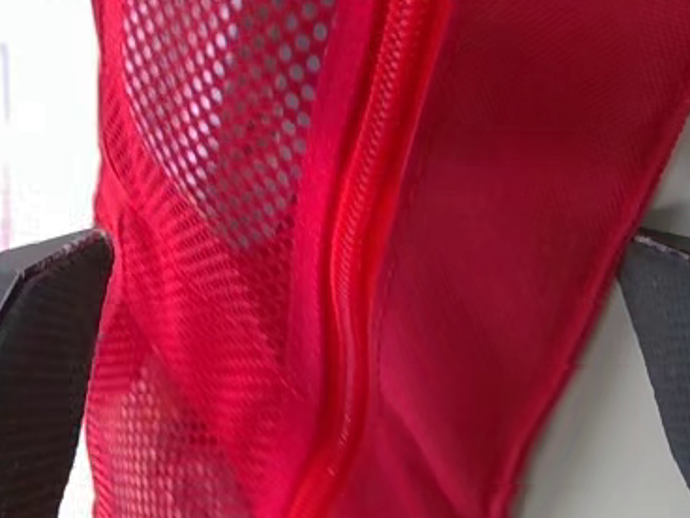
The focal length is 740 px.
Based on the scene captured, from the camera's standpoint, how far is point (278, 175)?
105 mm

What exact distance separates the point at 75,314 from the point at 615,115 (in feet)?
0.225

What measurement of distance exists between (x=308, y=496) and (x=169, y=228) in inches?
2.11

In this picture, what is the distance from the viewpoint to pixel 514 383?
0.356ft

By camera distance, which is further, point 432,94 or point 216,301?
point 216,301

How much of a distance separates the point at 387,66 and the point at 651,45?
0.031 m

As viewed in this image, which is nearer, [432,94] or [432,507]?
[432,94]

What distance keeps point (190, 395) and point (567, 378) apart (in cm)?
7.4

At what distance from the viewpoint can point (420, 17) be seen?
80 mm

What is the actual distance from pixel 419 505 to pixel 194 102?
75 mm

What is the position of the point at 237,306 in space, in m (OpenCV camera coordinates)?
(-0.019, 0.008, 0.125)

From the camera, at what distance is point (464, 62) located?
0.276 ft

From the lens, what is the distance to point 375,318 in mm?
104

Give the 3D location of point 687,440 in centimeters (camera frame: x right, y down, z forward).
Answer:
(3.9, 2.0, 8.7)

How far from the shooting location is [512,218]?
0.319ft

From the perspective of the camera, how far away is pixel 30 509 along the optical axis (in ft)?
0.232

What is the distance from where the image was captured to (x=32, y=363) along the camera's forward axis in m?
0.071

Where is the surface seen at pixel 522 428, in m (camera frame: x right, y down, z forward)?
(0.026, 0.025, 0.111)

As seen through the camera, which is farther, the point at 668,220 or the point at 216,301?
the point at 216,301

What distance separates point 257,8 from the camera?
10.1cm

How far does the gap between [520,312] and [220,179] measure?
5.0cm
